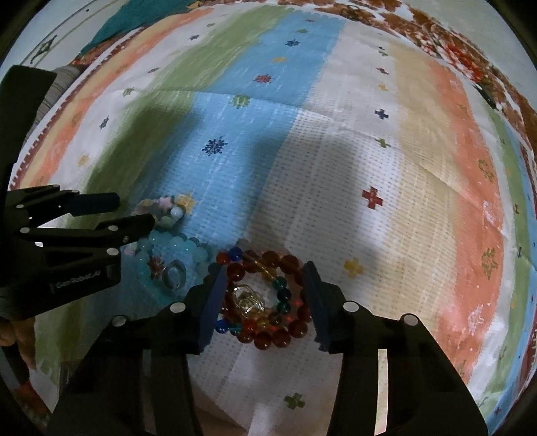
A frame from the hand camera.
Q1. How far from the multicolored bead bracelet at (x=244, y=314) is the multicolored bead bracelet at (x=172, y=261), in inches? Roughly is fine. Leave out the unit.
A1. 3

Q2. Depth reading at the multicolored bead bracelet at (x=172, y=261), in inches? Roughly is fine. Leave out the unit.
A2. 6

